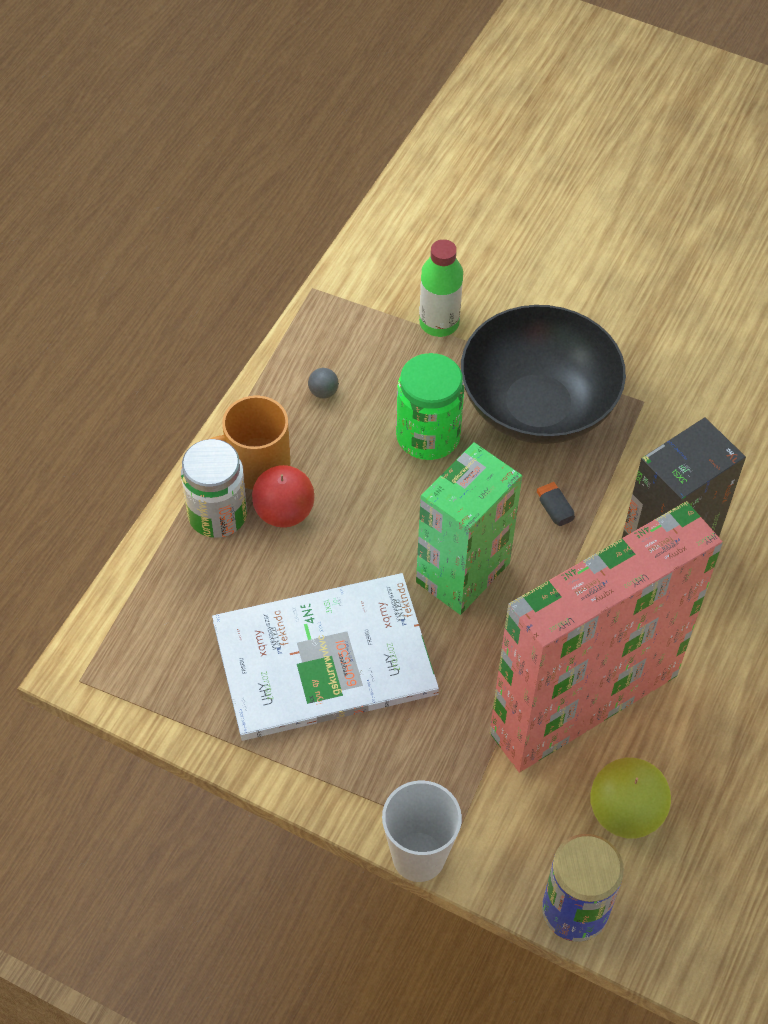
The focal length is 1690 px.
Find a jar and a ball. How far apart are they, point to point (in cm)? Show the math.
Jar: at (214, 488), depth: about 181.8 cm
Ball: at (323, 383), depth: about 198.2 cm
Gap in the image plane: about 16.7 cm
Depth gap = 198.2 - 181.8 = 16.4 cm
Straight-line distance = sqrt(gap in the image plane^2 + depth gap^2) = sqrt(16.7^2 + 16.4^2) = 23.4 cm
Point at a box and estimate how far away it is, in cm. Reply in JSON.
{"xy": [467, 527], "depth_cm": 170.5}
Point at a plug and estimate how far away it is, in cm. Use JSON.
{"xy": [556, 504], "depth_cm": 191.3}
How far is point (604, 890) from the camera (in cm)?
156.1
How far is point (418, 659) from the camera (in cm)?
180.6
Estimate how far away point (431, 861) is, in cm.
162.5
